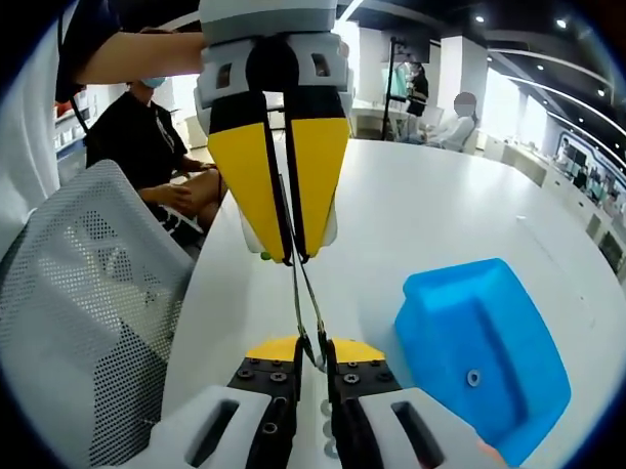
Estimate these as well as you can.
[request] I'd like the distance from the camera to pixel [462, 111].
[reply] 1.425m
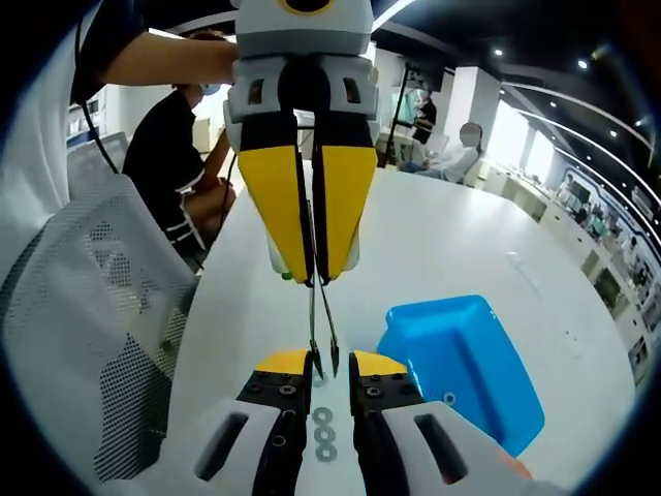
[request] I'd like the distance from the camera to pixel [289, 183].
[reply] 0.070m
